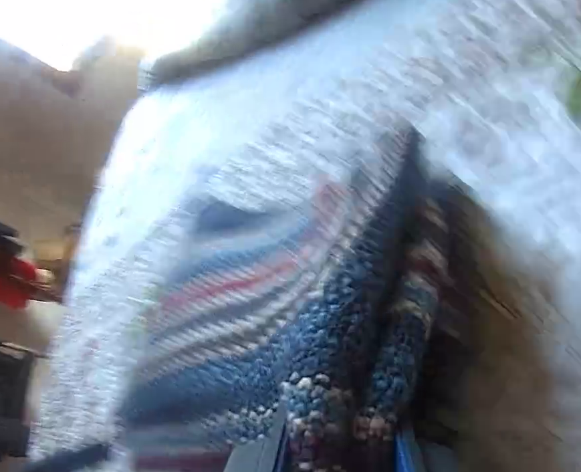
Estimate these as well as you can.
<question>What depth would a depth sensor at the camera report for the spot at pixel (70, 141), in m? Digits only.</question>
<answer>2.33</answer>
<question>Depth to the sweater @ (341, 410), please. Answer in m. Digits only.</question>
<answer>0.10</answer>
